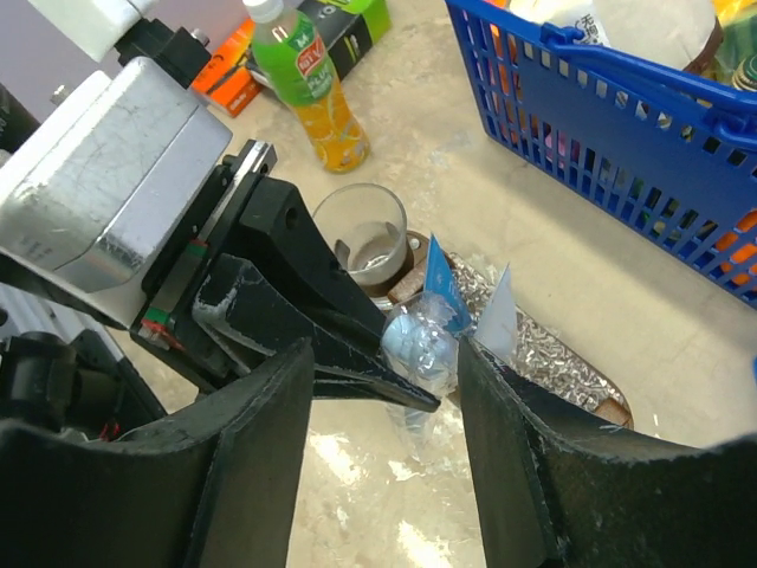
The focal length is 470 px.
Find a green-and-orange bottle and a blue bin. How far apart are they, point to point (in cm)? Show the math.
Green-and-orange bottle: at (290, 52), depth ≈ 40.4 cm
Blue bin: at (653, 141), depth ≈ 32.3 cm
Gap in the image plane ≈ 29.1 cm
Depth gap = 40.4 − 32.3 = 8.1 cm
Distance = √(gap in the image plane² + depth gap²) = √(29.1² + 8.1²) = 30.2 cm
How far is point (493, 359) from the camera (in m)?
0.12
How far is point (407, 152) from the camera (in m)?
0.55
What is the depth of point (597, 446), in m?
0.06
